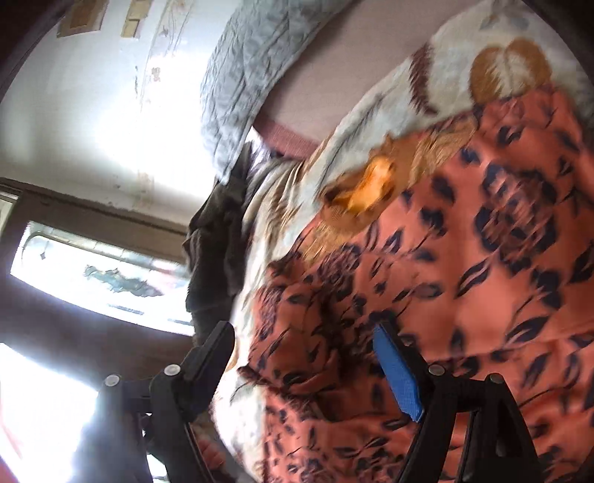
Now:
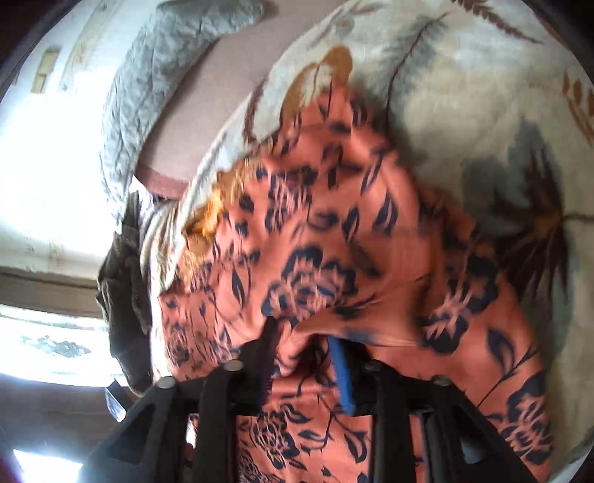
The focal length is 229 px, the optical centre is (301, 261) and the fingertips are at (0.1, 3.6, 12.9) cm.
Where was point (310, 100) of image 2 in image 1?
[510, 88]
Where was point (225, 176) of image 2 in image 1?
[397, 144]
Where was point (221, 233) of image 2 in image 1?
[388, 214]
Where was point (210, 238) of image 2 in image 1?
[364, 215]
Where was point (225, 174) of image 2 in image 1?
[396, 142]
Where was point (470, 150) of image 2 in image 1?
out of view
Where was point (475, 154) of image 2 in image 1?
out of view
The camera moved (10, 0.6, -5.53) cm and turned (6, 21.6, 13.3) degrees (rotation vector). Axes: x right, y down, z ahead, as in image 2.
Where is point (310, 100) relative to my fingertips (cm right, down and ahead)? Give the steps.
In image 1: (510, 88)
Lens distortion: too large to triangulate
Depth by eye: about 23.1 cm
Right of the camera: about 1.1 cm
Down from the camera: about -19.9 cm
Offset = (right, down, depth) - fingertips = (1.1, -19.9, 23.1) - (0.1, 3.6, 12.9) = (1.0, -23.5, 10.2) cm
Would the fingertips close on that exact spot? no
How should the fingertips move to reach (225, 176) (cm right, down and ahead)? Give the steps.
In image 1: (397, 144)
Lens distortion: too large to triangulate
Depth by eye: about 30.4 cm
Right of the camera: about -11.1 cm
Down from the camera: about -12.4 cm
Offset = (right, down, depth) - fingertips = (-11.1, -12.4, 30.4) - (0.1, 3.6, 12.9) = (-11.2, -16.0, 17.5) cm
Would the fingertips close on that exact spot? no
